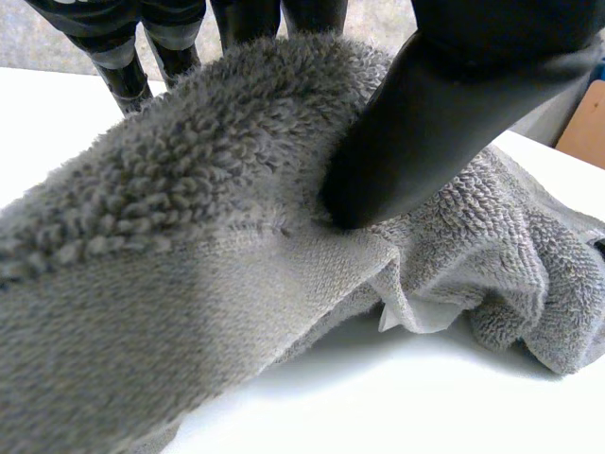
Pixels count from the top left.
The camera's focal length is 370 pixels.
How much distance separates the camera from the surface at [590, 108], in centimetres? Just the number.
118.4
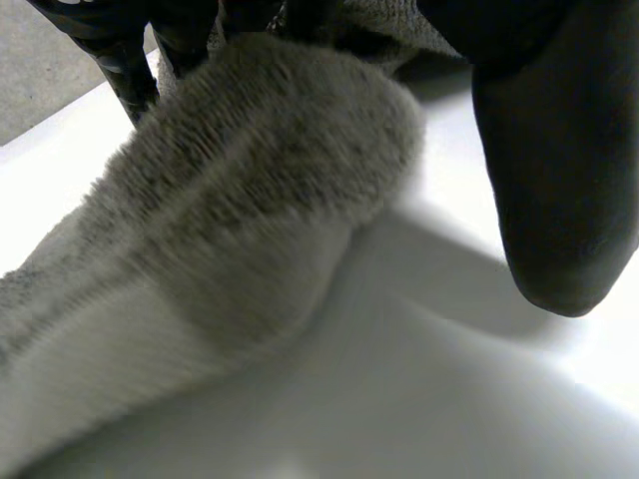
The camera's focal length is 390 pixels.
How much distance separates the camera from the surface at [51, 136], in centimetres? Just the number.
51.1
